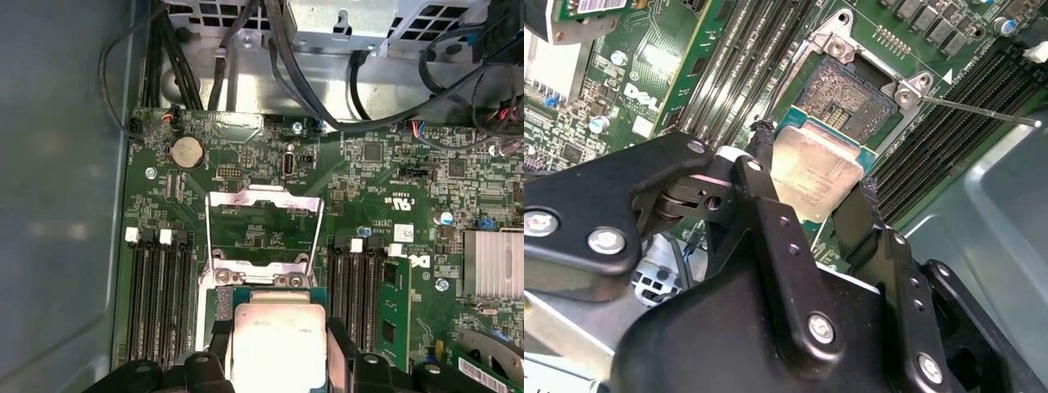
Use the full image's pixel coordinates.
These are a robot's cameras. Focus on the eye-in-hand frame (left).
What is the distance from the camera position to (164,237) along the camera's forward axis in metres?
0.194

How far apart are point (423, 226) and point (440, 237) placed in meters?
0.013

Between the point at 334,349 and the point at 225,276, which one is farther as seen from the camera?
the point at 225,276

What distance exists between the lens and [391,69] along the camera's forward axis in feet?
0.777

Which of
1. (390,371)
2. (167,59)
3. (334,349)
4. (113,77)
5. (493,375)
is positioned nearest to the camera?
(390,371)

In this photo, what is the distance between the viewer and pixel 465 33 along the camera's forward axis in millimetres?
210

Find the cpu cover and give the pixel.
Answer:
(262, 193)

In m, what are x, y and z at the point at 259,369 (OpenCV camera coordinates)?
(-0.001, 0.076, 0.145)

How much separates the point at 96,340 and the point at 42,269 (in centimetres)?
7.3

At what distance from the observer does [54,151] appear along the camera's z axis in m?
0.140

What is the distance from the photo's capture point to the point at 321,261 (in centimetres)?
21.1

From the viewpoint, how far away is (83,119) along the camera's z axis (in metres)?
0.162

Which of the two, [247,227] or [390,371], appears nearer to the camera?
[390,371]

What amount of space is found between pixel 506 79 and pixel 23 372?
1.023 feet

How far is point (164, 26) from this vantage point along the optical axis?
0.221m

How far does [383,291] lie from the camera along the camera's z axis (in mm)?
200

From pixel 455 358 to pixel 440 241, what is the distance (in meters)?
0.070

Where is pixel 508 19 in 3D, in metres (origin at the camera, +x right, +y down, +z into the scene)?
(0.121, -0.088, 0.157)
